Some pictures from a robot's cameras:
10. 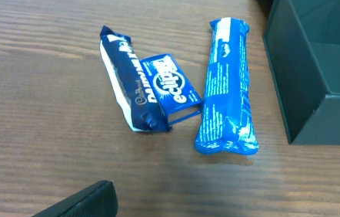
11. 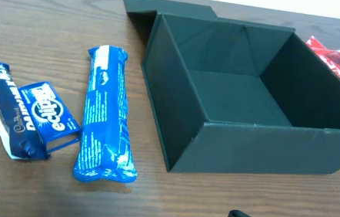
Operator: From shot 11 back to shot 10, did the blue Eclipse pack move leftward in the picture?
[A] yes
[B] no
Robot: B
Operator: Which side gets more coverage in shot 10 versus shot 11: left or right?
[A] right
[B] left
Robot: B
